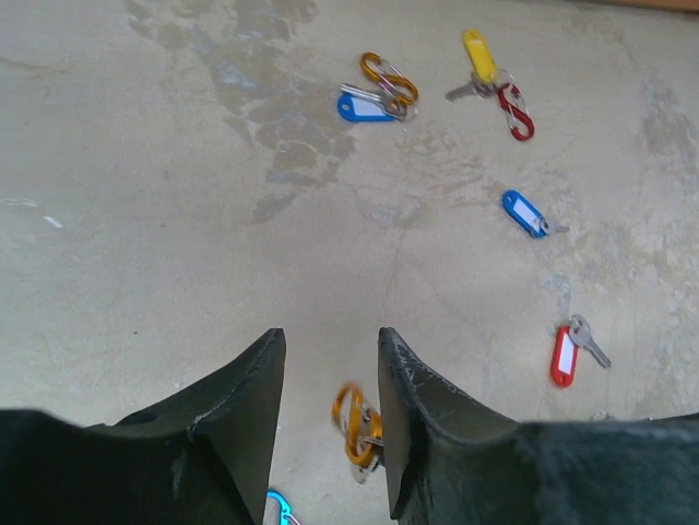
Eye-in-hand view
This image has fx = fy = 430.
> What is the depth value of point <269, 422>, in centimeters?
approx. 11.3 cm
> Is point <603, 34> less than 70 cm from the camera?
yes
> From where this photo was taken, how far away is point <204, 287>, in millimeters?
approx. 247 mm
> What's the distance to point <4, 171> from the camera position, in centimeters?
approx. 22.2 cm
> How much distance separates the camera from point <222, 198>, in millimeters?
approx. 259 mm
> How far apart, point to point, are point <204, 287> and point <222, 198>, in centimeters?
approx. 5.5 cm
